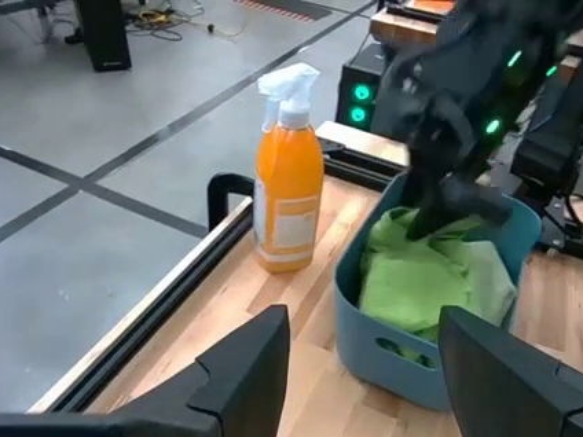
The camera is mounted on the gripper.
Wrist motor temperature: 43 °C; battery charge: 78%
Prompt: What is the current distance between the fingertips and the orange spray bottle near <289, 172>? (in centimetres) Use a full sentence.
Response: The distance separating the orange spray bottle near <289, 172> from the fingertips is 39.8 centimetres.

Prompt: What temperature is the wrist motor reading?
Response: 43 °C

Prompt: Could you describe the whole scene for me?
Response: A wooden tabletop holds an orange spray bottle with a white nozzle and a blue-grey bin with green cloth inside. A dark, blurry robotic arm with green lights reaches into the bin, and black gripper fingers frame the bottom of the view. Behind the table is a grey floor with dark lines, some cables and a black box-like object.

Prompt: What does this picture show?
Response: A robot's workspace seen from its gripper, with a spray bottle and a bin of green cloth on a wooden table while a blurry dark robotic arm reaches into the bin.

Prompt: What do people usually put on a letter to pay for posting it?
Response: A postage stamp

